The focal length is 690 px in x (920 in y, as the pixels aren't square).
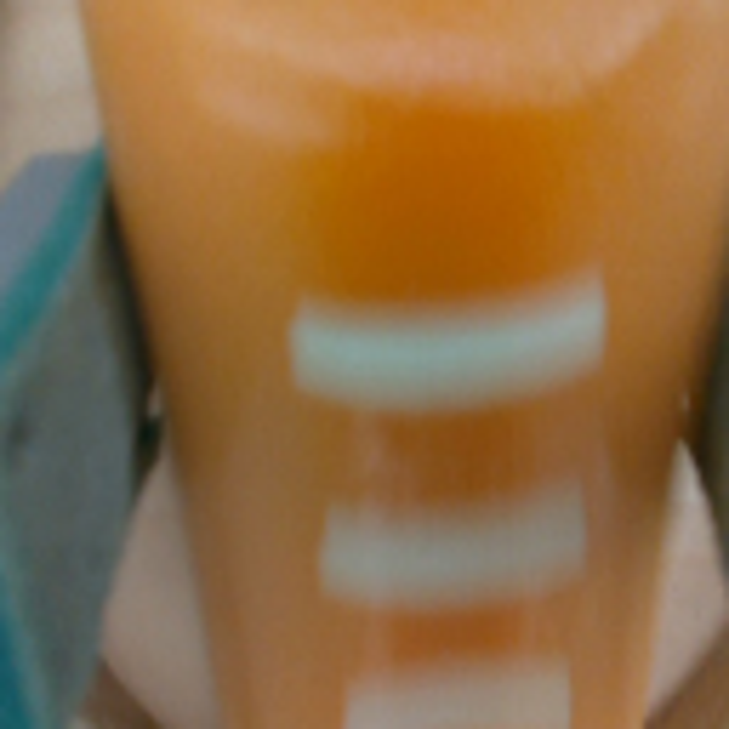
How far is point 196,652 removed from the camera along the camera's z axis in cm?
12.1
